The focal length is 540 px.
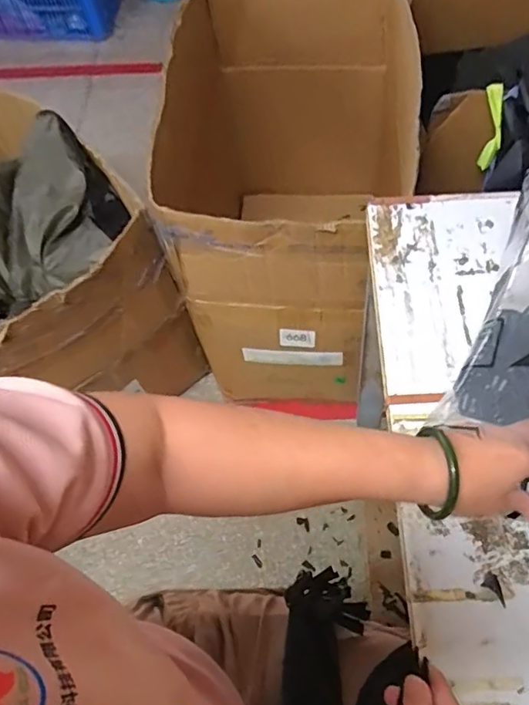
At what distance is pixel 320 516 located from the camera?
1.18 meters

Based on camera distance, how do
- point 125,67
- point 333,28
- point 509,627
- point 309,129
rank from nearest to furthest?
point 509,627
point 333,28
point 309,129
point 125,67

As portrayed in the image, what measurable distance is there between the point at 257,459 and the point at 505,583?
0.802 feet

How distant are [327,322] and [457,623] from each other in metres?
0.71

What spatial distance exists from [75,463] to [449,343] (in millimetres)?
403

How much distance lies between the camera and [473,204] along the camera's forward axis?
2.118 ft

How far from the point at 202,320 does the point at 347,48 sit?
722 mm

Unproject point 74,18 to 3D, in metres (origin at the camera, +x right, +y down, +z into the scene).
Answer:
(-0.624, -1.093, 2.156)

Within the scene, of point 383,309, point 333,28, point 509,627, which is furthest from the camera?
point 333,28

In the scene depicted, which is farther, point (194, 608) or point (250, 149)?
point (250, 149)

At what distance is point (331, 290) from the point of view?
3.205 ft

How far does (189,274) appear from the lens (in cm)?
102.3

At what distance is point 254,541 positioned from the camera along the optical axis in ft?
3.83

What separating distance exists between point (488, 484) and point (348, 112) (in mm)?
1310

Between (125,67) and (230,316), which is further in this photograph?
(125,67)

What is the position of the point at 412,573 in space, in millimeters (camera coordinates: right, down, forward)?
(127, 189, 424)

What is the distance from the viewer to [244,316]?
1075 millimetres

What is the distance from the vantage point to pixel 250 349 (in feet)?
3.79

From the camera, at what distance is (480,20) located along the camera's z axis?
1241 millimetres

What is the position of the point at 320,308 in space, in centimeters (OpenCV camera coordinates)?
(10.7, -7.4, 101.9)

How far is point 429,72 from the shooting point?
1358mm

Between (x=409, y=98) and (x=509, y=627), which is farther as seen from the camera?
(x=409, y=98)

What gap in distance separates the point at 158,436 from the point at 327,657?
251mm
